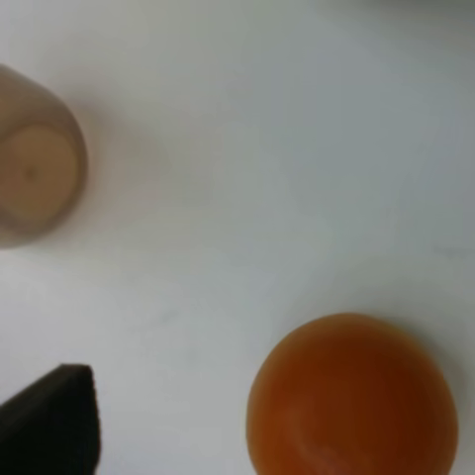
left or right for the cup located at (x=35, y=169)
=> Left.
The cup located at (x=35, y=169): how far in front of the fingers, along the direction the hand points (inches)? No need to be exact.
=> About 4 inches.
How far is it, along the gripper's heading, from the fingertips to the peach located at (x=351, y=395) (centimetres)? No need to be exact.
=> About 4 centimetres.
